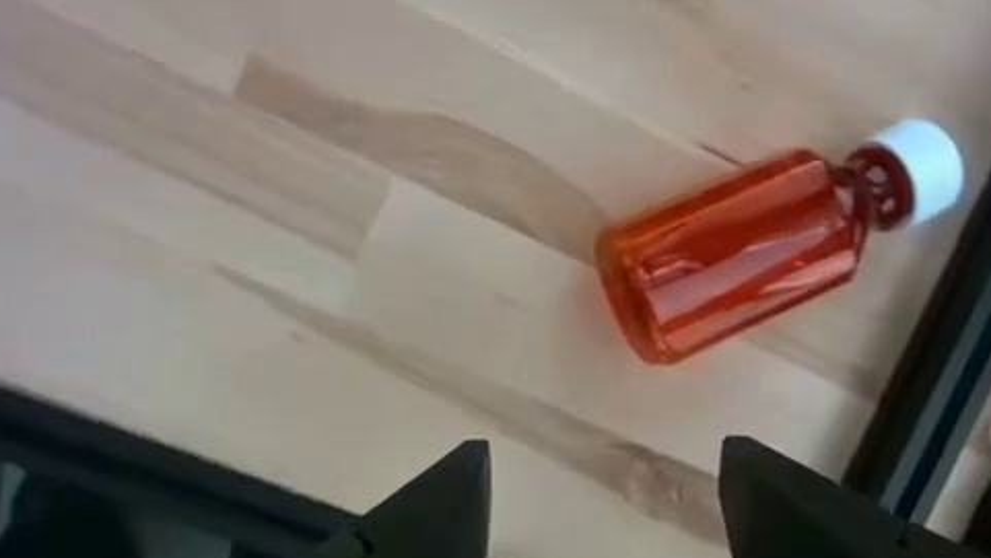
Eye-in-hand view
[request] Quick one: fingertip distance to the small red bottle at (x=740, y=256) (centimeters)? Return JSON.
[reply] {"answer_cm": 10.4}
